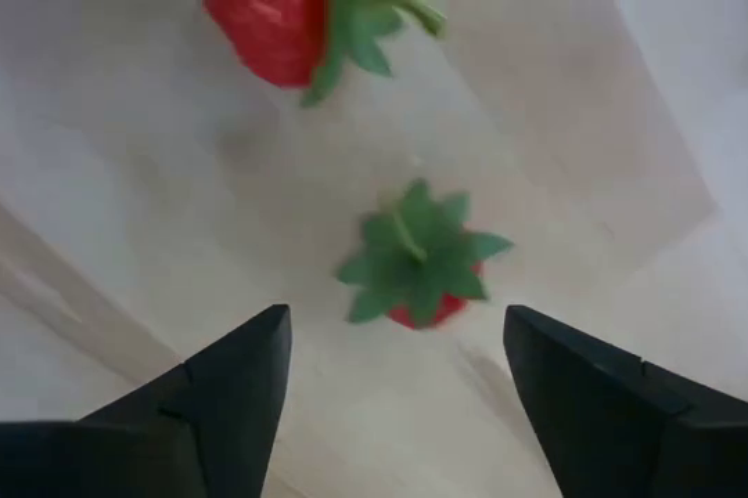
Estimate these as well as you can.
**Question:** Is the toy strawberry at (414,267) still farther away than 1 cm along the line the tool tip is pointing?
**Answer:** yes

